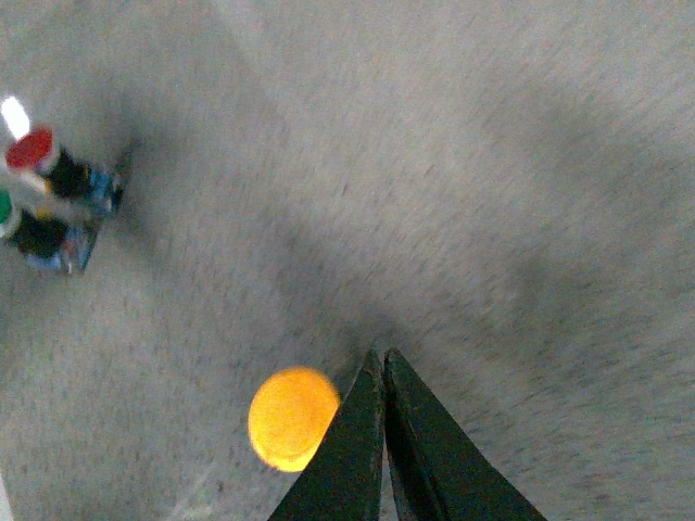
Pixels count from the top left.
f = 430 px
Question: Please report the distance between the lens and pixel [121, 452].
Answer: It's 264 mm away.

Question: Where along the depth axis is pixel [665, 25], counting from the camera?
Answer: It's 319 mm away.

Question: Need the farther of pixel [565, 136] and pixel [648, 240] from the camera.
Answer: Pixel [565, 136], it's more distant.

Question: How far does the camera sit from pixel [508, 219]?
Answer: Pixel [508, 219] sits about 275 mm away.

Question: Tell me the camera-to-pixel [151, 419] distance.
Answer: That's 269 mm.

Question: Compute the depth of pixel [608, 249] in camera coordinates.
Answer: Looks like 249 mm.

